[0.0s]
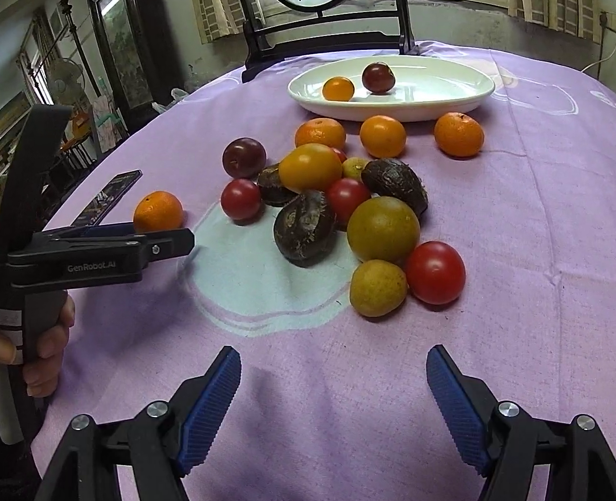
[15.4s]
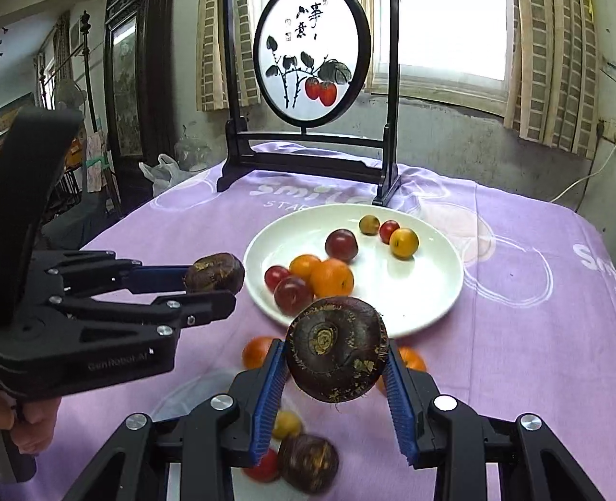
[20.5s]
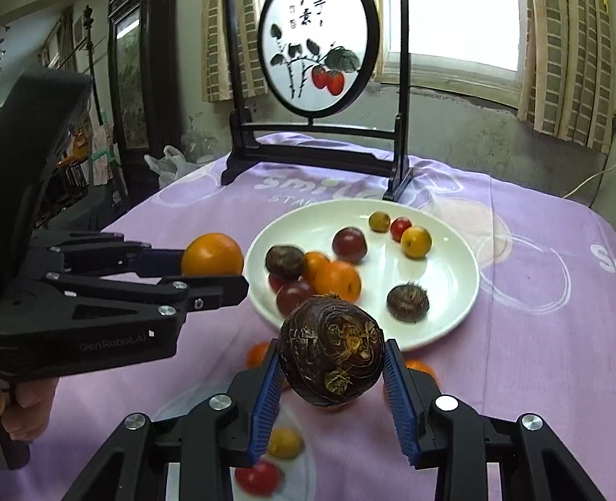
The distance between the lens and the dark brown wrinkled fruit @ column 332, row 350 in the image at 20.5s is 0.099 m.
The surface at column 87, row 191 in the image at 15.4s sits 1.656 m from the camera.
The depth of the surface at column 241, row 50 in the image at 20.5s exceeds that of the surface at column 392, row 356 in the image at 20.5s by 0.915 m.
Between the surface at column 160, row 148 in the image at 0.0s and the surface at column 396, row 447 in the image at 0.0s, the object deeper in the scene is the surface at column 160, row 148 in the image at 0.0s.
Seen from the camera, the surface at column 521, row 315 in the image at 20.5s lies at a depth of 0.250 m.
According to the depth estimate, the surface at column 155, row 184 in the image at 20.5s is 1.538 m from the camera.
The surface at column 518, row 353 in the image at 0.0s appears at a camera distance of 0.106 m.
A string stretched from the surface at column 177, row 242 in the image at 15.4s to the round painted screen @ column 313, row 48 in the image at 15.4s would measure 0.395 m.
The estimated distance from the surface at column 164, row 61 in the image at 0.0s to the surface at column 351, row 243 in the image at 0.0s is 1.750 m.
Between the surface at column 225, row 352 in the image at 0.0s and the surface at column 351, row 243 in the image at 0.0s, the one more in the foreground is the surface at column 225, row 352 in the image at 0.0s.
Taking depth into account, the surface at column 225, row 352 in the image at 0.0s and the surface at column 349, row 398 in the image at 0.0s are 0.057 m apart.
